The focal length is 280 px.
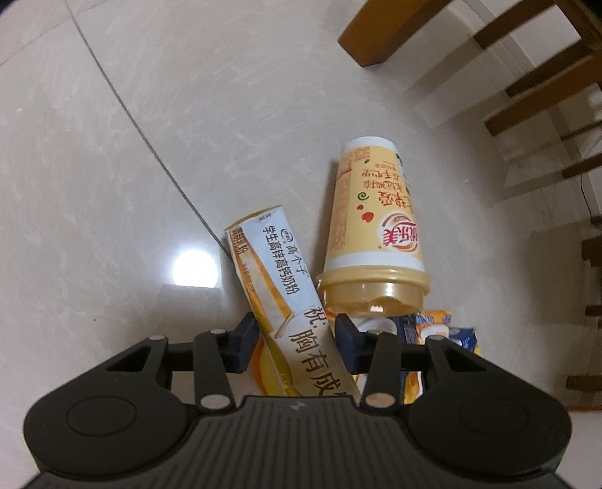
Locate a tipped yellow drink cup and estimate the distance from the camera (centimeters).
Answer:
(372,218), 17.2 centimeters

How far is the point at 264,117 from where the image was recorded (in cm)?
22.2

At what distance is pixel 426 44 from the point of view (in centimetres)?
34.7

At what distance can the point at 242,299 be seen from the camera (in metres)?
0.200

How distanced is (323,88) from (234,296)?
22.5 cm

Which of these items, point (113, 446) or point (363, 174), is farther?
point (363, 174)

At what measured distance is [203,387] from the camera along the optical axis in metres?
0.067

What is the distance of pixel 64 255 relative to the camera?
152mm

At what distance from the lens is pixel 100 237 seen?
165 mm

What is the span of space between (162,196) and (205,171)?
3.9cm

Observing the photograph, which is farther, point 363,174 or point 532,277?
point 532,277

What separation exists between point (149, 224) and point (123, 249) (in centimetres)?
2.6

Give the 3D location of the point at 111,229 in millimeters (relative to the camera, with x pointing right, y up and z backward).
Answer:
(-136, 22, -169)

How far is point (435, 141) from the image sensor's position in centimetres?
30.3

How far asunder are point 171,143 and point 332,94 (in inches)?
6.73

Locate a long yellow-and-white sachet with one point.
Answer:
(278, 296)

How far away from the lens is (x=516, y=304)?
1.137 feet

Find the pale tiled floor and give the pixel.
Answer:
[112,131]

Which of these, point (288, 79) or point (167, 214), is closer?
point (167, 214)

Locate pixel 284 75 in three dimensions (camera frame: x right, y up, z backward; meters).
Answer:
(-0.013, 0.186, -0.235)
